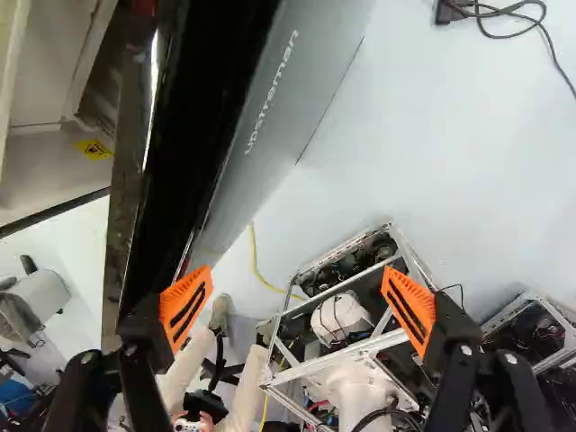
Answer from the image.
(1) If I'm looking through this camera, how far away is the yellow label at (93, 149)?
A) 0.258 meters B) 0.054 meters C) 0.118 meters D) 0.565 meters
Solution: A
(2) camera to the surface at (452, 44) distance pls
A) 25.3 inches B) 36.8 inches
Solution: A
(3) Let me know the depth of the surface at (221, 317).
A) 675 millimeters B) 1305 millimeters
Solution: B
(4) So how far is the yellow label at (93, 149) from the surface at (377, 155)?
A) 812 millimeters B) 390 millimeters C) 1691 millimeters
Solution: A
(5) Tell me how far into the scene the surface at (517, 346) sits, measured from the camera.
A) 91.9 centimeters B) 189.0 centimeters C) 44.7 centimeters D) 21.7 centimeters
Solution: A
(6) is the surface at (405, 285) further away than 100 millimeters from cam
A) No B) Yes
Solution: B
